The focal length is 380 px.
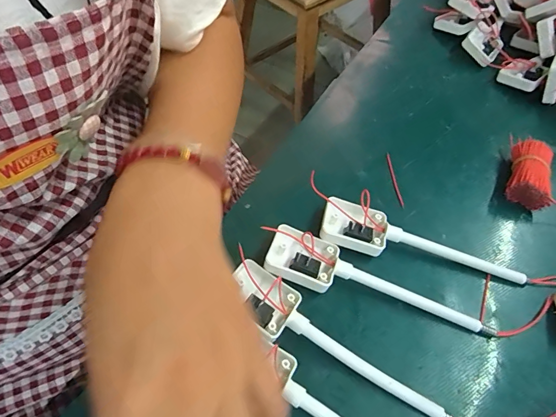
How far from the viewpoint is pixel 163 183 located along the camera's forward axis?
0.18m

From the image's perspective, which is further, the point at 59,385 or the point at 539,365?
the point at 59,385

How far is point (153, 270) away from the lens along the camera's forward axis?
0.16 m

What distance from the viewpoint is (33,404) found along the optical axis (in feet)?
0.98

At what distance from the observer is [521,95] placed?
1.266ft

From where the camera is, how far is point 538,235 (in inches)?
12.02

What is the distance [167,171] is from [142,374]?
0.303 ft

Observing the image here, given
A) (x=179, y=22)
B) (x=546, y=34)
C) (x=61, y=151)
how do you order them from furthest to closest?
1. (x=546, y=34)
2. (x=179, y=22)
3. (x=61, y=151)

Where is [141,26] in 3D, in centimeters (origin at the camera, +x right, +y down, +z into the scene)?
(-7.5, -10.0, 20.6)

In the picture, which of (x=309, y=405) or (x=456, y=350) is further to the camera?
(x=456, y=350)

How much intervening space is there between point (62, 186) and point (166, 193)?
8.5 centimetres

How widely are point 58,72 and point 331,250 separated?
192mm

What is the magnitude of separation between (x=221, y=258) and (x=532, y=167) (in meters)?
0.28

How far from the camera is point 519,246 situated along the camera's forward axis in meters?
0.29

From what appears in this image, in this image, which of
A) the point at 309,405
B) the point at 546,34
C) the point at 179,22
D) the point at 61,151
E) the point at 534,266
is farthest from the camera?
the point at 546,34

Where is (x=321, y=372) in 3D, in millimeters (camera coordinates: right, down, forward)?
(26, 100, 230)

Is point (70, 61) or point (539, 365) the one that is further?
point (539, 365)

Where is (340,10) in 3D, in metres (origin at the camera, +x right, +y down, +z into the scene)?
(0.258, -0.820, 1.559)

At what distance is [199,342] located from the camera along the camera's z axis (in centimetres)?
15.1

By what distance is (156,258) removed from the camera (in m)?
0.16

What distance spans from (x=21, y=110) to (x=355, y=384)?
8.97 inches

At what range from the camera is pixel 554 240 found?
1.000 ft

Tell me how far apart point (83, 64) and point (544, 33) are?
0.43 metres
